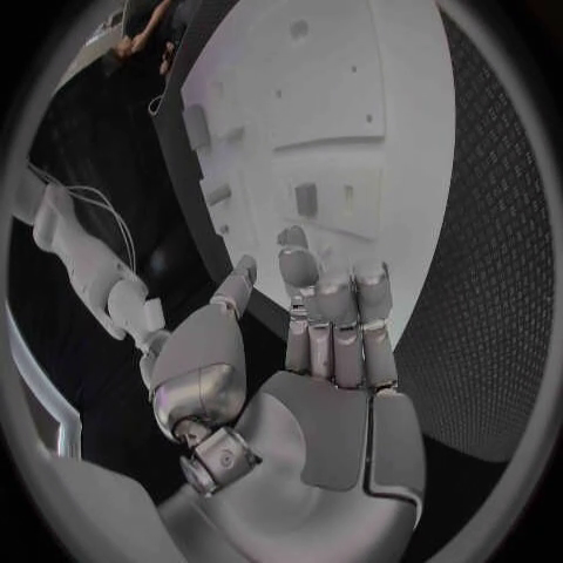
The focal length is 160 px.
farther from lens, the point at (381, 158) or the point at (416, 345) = the point at (416, 345)
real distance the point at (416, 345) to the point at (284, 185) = 20.8 cm
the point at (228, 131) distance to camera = 14.8 cm
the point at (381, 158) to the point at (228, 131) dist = 16.6 cm
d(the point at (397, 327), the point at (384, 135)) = 15.0 cm
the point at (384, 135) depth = 7.9 cm
